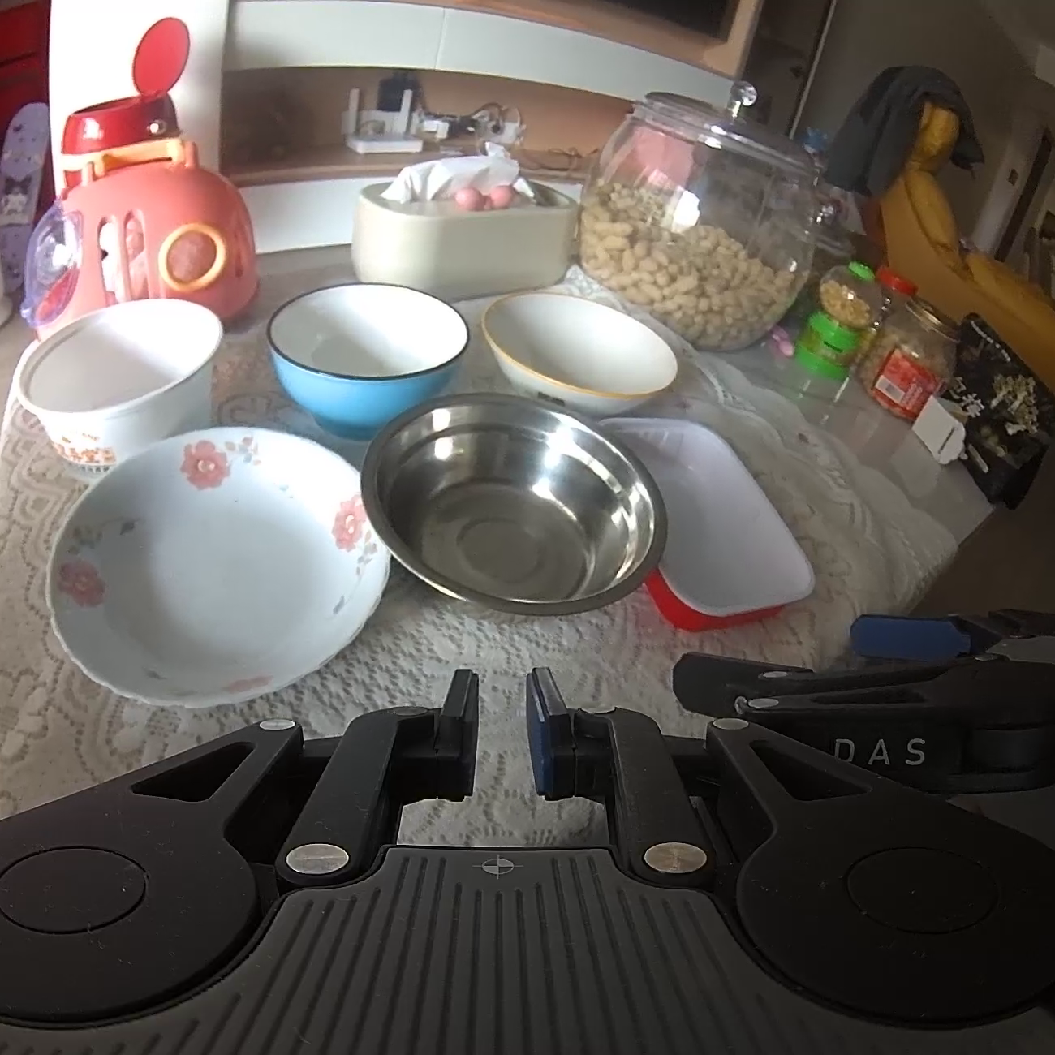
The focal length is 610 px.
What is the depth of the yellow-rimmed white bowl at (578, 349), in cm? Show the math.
True span ≈ 15.2 cm
Opposite edges: (480, 321), (671, 384)
Span in pixels = √((671 - 480)² + (384 - 321)²) = 201 px
Distance from the camera = focal length · true span / span in pixels = 610 · 15.2 / 201 = 46.1 cm
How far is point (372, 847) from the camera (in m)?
0.06
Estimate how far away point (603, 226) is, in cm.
56.8
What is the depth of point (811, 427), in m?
0.56
